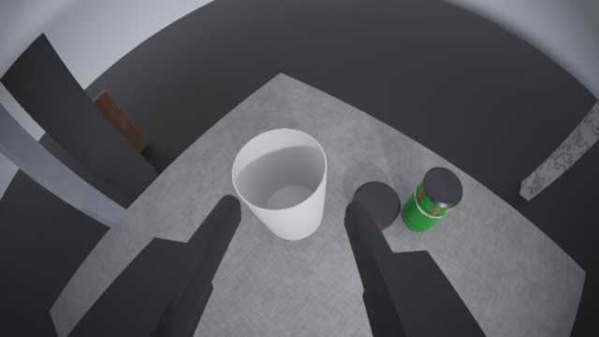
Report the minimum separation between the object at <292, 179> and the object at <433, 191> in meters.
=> 0.138
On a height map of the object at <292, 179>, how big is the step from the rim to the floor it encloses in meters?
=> 0.153
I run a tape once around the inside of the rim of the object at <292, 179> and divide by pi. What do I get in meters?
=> 0.117
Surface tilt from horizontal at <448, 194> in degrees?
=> 0
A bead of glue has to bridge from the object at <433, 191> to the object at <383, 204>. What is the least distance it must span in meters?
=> 0.010
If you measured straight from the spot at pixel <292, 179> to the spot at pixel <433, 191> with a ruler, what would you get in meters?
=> 0.243
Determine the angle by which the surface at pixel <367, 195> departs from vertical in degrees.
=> 90
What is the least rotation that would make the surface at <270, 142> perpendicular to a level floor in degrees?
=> 2
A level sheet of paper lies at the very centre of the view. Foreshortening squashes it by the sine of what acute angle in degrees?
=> 58
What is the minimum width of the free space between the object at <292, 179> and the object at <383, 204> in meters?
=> 0.048
